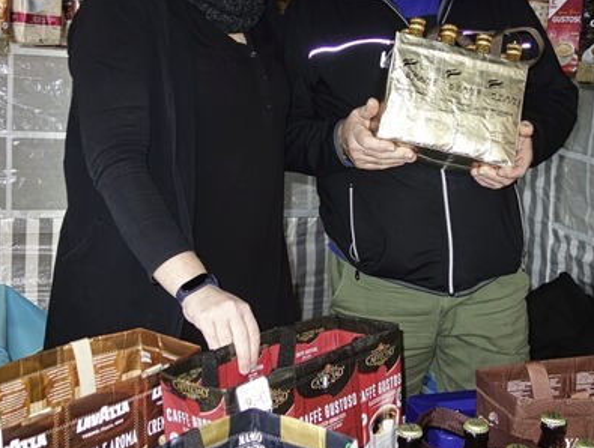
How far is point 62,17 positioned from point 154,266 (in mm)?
2092

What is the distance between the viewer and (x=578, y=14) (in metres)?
2.29

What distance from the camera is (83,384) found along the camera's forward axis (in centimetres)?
116

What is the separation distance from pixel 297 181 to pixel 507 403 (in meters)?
2.25

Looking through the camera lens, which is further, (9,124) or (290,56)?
(9,124)

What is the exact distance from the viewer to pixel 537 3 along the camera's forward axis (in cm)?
245

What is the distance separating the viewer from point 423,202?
66.9 inches

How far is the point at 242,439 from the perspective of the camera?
941 mm

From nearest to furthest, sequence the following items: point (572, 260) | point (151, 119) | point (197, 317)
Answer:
1. point (197, 317)
2. point (151, 119)
3. point (572, 260)

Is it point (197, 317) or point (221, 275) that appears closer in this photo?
point (197, 317)

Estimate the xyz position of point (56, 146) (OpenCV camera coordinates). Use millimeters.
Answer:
(-968, -316, 3183)

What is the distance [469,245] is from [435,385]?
58 centimetres

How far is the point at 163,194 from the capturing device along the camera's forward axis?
128cm

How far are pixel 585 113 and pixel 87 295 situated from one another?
80.8 inches

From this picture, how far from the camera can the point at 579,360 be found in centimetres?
131

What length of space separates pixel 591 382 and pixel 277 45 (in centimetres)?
86

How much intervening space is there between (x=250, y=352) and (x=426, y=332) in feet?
2.74

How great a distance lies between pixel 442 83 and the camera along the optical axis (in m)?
1.31

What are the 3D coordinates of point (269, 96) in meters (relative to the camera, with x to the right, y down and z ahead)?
(-0.05, -0.23, 1.41)

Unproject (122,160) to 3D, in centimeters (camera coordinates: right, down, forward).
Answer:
(-25, -9, 113)

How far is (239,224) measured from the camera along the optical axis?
4.59 feet

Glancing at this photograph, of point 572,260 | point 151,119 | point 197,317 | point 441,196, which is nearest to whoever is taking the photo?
point 197,317

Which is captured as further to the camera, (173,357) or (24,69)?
(24,69)
